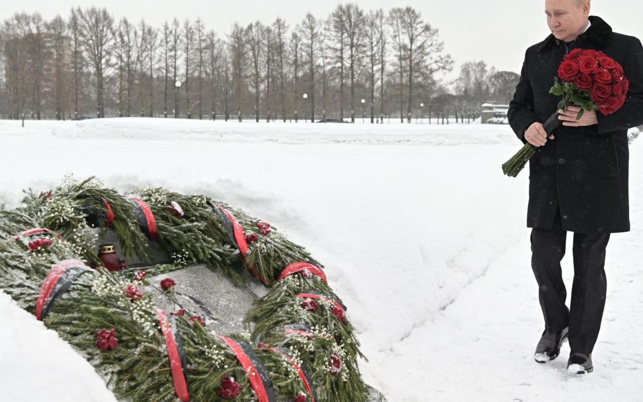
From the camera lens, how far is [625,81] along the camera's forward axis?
3.14m

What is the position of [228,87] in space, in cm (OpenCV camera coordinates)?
(-776, -944, 4933)

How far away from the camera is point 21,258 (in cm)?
260

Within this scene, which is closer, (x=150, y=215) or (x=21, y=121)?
(x=150, y=215)

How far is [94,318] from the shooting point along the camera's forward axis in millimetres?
2332

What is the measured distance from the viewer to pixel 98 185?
3.75 meters

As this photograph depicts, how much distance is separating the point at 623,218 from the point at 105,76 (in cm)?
4609

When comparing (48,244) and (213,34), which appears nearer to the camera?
(48,244)

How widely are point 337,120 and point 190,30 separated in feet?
45.6

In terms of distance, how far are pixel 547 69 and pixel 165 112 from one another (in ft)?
147

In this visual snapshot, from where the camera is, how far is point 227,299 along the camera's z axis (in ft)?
11.3

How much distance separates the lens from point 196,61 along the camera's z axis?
4826 cm

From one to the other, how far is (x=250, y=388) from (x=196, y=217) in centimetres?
167

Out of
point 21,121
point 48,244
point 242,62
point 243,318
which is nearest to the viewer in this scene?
point 48,244

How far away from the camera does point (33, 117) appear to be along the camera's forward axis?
155 feet

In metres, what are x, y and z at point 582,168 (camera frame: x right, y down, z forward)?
(1.47, -0.19, 3.37)

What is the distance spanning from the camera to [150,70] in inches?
1841

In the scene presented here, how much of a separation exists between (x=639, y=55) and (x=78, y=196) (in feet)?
10.9

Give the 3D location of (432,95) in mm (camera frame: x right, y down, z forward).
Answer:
(8884, -8479, 47773)

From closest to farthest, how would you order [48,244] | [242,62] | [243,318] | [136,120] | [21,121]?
[48,244] → [243,318] → [136,120] → [21,121] → [242,62]

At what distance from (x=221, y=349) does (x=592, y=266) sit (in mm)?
2204

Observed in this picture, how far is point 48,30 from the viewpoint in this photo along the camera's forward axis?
4786cm
